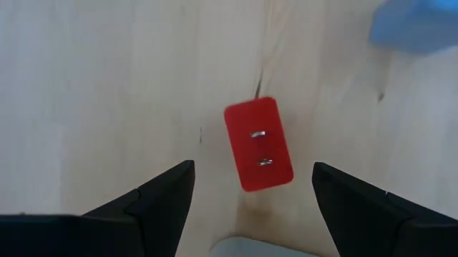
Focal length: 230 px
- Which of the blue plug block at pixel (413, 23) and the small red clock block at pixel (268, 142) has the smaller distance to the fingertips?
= small red clock block
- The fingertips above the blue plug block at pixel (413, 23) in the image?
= no
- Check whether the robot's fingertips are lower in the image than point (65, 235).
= no
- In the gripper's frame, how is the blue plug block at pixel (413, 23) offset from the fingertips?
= right 9.5 cm; up 6.8 cm; forward 4.9 cm
